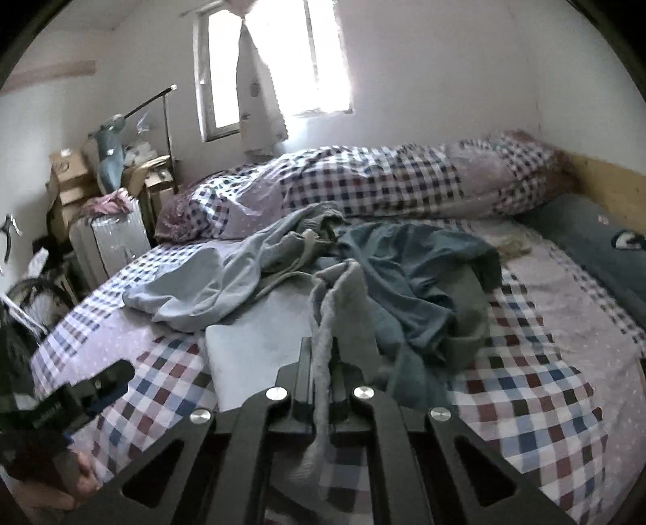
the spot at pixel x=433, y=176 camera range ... 75 centimetres
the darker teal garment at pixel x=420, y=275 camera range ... 37 centimetres
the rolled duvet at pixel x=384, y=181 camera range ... 78 centimetres
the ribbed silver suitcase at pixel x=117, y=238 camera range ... 100 centimetres
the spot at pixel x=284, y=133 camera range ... 113 centimetres
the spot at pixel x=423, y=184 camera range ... 76 centimetres
